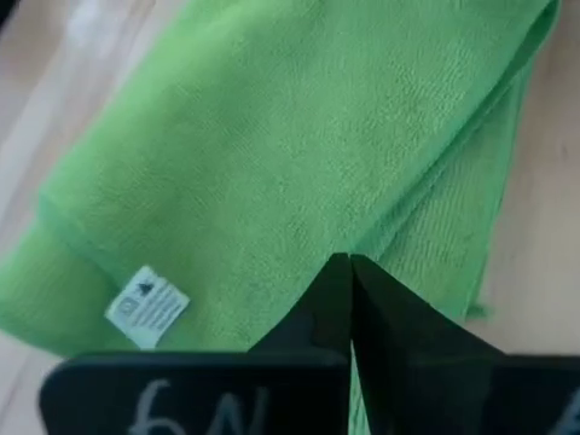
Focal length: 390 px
Is the white label at [146, 301] more distant from the camera than 300 millimetres?
A) Yes
B) No
B) No
Please determine how far apart pixel [388, 417] and the white label at [146, 301] are.
A) 50 millimetres
B) 99 millimetres
C) 13 millimetres
D) 25 millimetres
B) 99 millimetres
How much distance separates the camera from pixel [411, 230]?
A) 264 millimetres
B) 134 millimetres
C) 68 millimetres
B) 134 millimetres
Depth reading at pixel [286, 36]?
A) 232 millimetres
B) 158 millimetres
C) 108 millimetres
D) 74 millimetres
B) 158 millimetres
Can you tell how far pixel [47, 202] is from the camera?
A) 30 millimetres
B) 14 millimetres
C) 64 millimetres
D) 135 millimetres
D) 135 millimetres
Depth reading at pixel [325, 145]?
A) 95 millimetres
B) 146 millimetres
C) 62 millimetres
D) 223 millimetres
B) 146 millimetres
am i right that pixel [303, 198] is further from camera than pixel [388, 417]
A) Yes
B) No
A) Yes
please estimate depth for pixel [286, 123]
A) 152 millimetres
B) 328 millimetres
A) 152 millimetres
